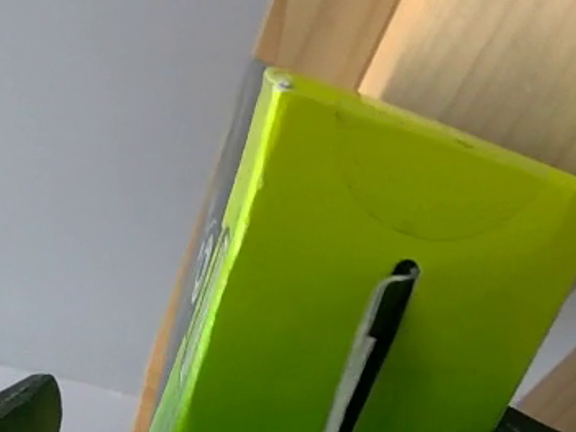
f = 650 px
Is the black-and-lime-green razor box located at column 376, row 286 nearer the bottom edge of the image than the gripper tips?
No.
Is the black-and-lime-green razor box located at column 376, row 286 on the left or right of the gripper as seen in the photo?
Right.
